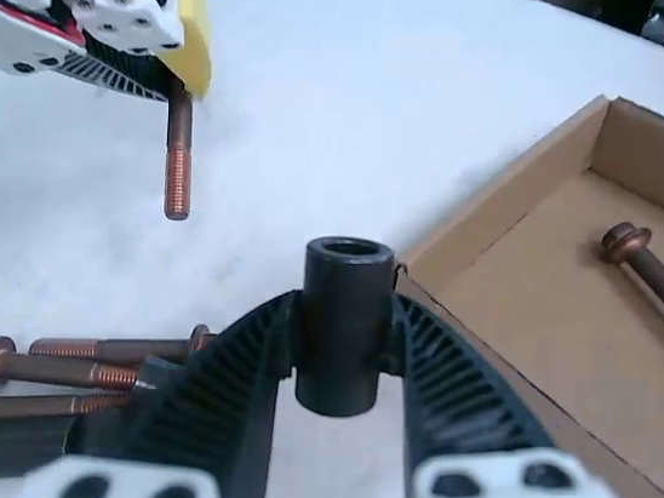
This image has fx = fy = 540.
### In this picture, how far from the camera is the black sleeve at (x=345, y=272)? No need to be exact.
Around 0.12 metres.

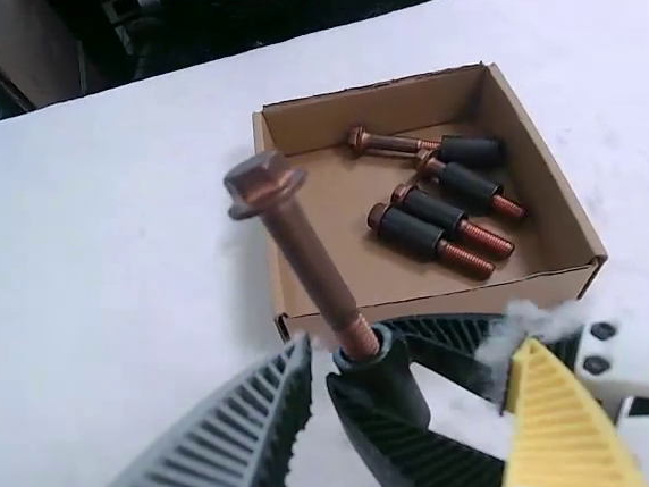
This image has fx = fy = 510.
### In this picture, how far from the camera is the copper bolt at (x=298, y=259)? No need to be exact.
Around 0.11 metres.

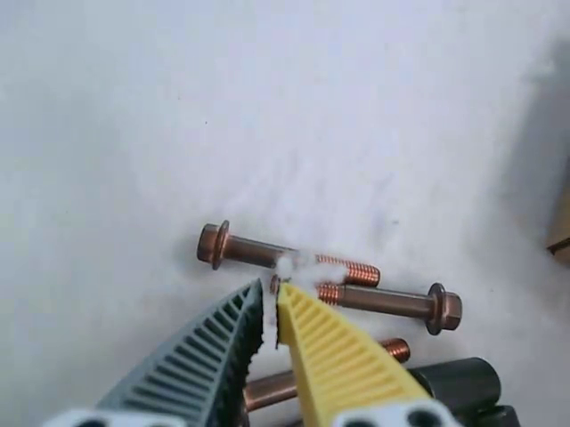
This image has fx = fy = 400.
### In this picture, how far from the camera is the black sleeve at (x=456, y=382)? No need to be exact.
Around 0.14 metres.

